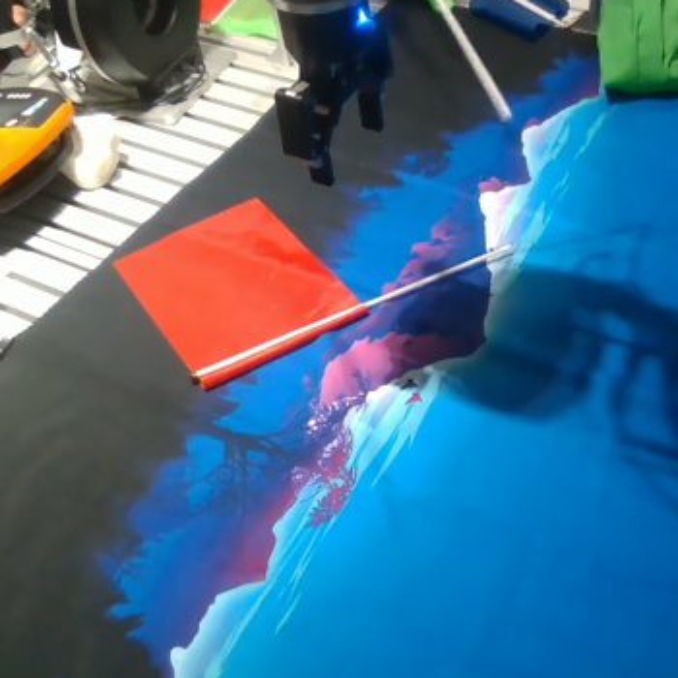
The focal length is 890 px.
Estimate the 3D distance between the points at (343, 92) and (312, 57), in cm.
4.5
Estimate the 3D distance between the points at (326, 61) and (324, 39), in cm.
1.9
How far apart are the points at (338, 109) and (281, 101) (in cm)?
5.4
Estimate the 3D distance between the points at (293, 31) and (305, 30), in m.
0.013
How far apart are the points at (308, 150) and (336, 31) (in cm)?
9.8
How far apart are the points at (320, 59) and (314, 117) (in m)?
0.057
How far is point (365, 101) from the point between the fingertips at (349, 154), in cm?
5.2
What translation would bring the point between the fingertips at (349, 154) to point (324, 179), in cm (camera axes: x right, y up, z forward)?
-1.7, -3.0, -3.9
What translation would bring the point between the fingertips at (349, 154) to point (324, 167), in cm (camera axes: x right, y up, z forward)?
-1.6, -2.1, -4.5
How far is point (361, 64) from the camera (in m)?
0.760
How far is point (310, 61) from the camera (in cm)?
71.5
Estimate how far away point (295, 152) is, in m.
0.747
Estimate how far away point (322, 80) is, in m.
0.730
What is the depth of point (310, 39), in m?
0.701
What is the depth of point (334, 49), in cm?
70.7
